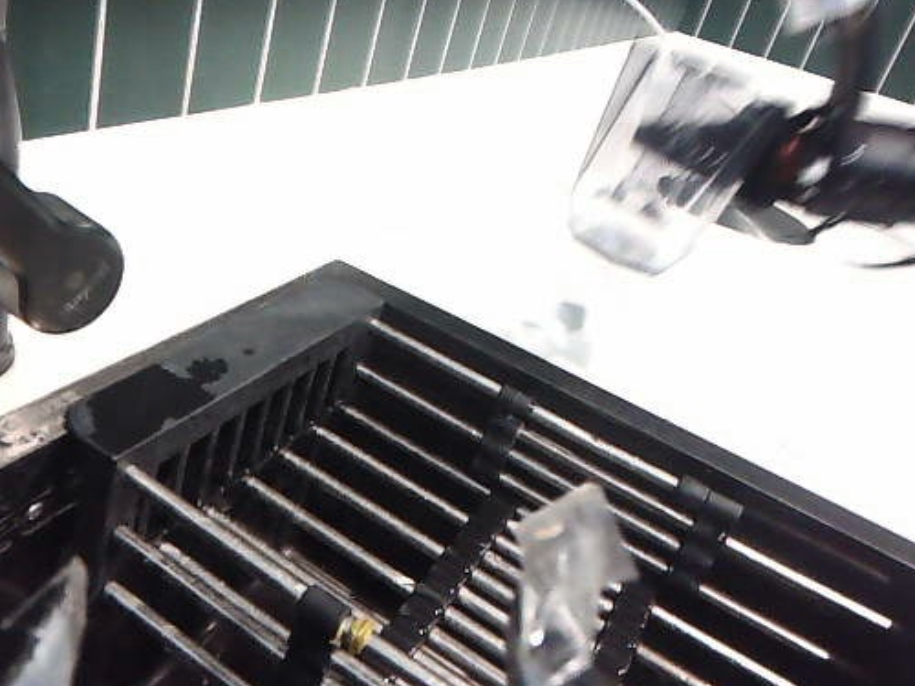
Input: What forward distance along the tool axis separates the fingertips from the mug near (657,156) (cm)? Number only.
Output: 31.5
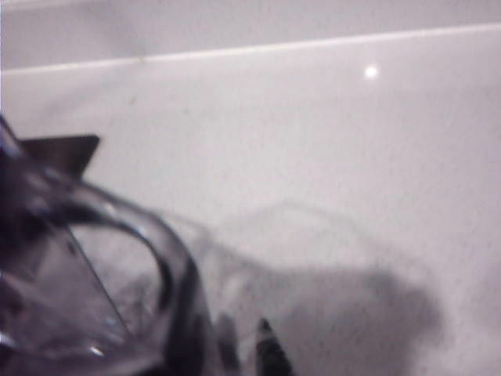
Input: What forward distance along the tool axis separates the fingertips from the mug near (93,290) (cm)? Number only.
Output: 4.6
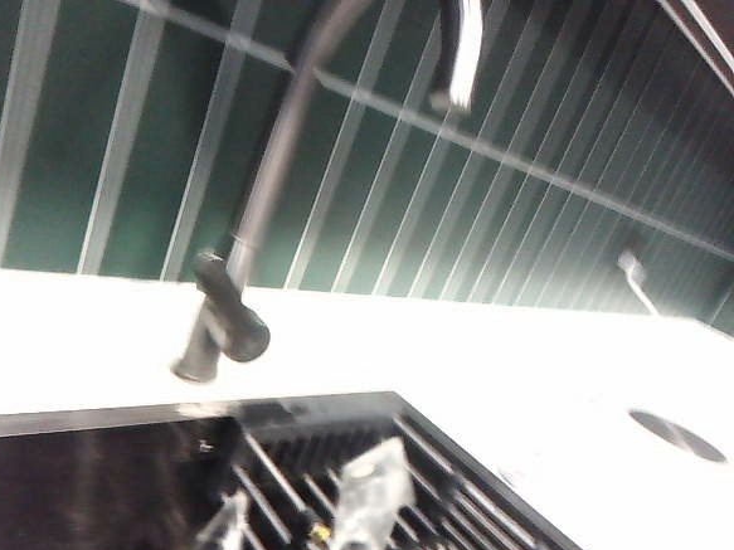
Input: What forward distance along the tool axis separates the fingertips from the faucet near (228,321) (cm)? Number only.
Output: 31.7
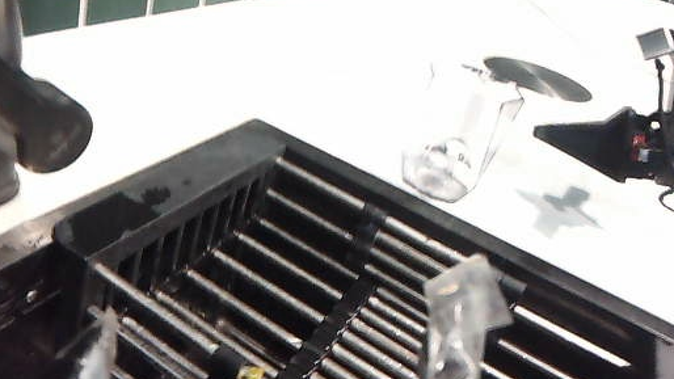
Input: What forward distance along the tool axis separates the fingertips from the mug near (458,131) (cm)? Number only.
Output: 34.6
